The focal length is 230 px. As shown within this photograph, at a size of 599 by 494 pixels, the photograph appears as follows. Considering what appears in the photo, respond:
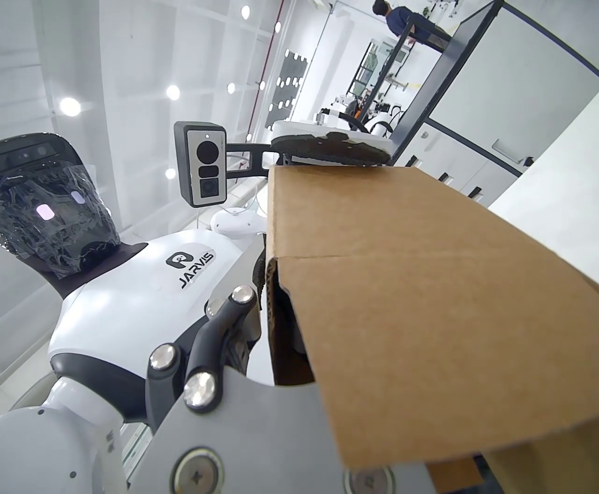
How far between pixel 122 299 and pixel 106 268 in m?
0.10

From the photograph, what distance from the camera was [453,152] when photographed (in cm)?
77.5

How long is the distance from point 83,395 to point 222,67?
5804mm

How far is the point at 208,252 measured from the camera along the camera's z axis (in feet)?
1.13

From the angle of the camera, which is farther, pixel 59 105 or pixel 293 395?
pixel 59 105

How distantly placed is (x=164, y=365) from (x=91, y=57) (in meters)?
4.44

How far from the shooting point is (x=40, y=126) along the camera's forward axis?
2.68 meters

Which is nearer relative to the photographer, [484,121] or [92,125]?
[484,121]

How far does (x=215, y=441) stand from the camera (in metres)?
0.05

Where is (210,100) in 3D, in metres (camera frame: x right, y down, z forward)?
(-1.607, -2.935, 4.613)

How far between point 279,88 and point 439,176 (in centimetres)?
658.3

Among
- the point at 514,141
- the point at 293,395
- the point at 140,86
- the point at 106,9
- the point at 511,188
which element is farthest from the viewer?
the point at 140,86

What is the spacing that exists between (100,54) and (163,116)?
1182 mm

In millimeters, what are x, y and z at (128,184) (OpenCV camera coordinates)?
(-2695, -966, 3763)

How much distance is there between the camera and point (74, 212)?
1.100ft

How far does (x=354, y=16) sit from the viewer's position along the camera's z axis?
15.834 ft

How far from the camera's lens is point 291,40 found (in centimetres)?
557.7

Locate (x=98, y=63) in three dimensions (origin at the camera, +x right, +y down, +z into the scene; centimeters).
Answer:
(-249.1, -236.3, 275.9)

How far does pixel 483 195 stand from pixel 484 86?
0.38 metres

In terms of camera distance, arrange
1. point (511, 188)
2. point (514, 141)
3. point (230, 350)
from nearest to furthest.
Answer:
point (230, 350) < point (511, 188) < point (514, 141)

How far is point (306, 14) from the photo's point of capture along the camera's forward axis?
519.0 centimetres

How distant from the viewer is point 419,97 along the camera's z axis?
0.91m

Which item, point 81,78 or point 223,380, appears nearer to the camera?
point 223,380
